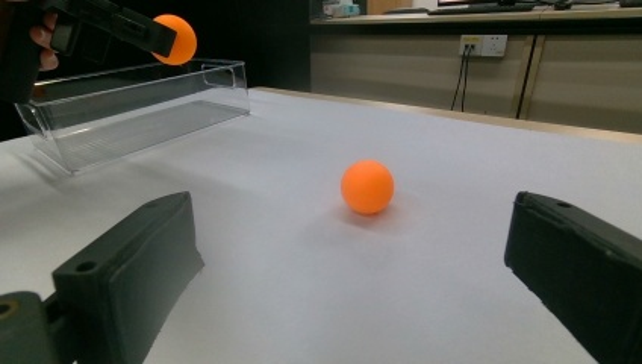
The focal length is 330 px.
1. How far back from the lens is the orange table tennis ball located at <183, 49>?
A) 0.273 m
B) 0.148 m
A
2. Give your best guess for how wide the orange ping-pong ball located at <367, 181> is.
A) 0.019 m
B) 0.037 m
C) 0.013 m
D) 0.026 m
B
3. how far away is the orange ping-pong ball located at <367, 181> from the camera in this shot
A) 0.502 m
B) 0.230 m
B
